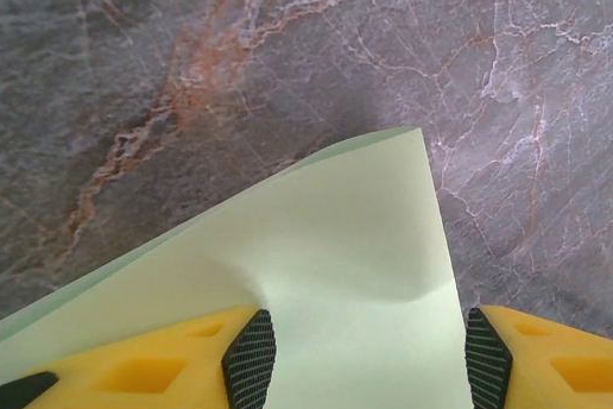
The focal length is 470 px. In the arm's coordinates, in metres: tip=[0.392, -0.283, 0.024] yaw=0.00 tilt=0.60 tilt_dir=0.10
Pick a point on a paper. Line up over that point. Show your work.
Paper: at (333, 245)
Where the gripper would land: (343, 301)
Offset right in the image ~ -0.001 m
Offset up in the image ~ 0.015 m
Image right, in the arm's axes = (cos(yaw), sin(yaw)) = (cos(0.00), sin(0.00)) = (1.000, 0.000)
Image up, in the arm's axes = (-sin(yaw), cos(yaw)) = (0.000, 1.000)
Move = offset right * image right + offset up * image up = -0.001 * (1.000, 0.000) + 0.015 * (0.000, 1.000) = (-0.001, 0.015) m
New position = tip + move = (0.392, -0.283) + (-0.001, 0.015) = (0.391, -0.268) m
Distance to move = sqrt((-0.001)**2 + 0.015**2) = 0.015 m
Already lined up (within 0.02 m)? 0.015 < 0.02, so yes
